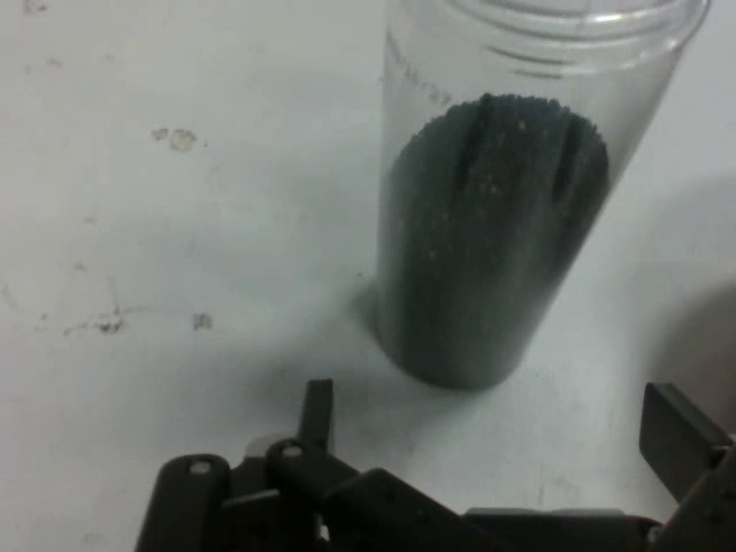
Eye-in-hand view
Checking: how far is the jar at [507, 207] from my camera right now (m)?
0.171 m
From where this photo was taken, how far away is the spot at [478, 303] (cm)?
20.7 cm
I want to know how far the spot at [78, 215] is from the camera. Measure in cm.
30.0 cm
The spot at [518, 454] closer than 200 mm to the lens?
no
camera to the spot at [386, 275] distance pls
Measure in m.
0.232 m
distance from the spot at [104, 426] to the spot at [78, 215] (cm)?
9.6 cm
